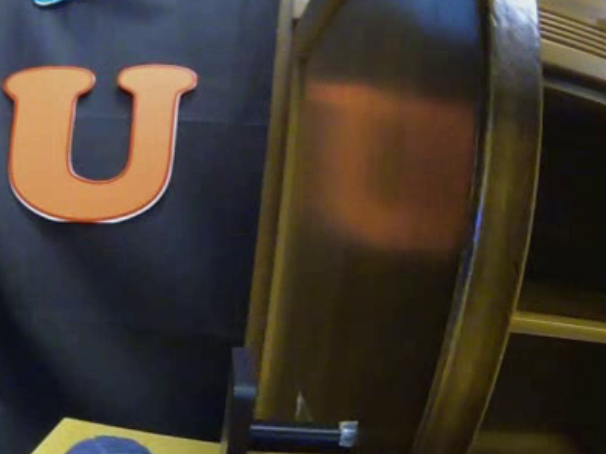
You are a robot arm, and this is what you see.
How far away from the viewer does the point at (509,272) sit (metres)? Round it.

0.10

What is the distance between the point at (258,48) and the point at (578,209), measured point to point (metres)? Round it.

0.55

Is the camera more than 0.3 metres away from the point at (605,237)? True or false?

True.

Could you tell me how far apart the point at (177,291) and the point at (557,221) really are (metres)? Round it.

0.57

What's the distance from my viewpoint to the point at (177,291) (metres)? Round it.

0.73

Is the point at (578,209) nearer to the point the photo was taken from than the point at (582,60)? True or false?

False.

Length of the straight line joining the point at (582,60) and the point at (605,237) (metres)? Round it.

0.40

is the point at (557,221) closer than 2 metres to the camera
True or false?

True.

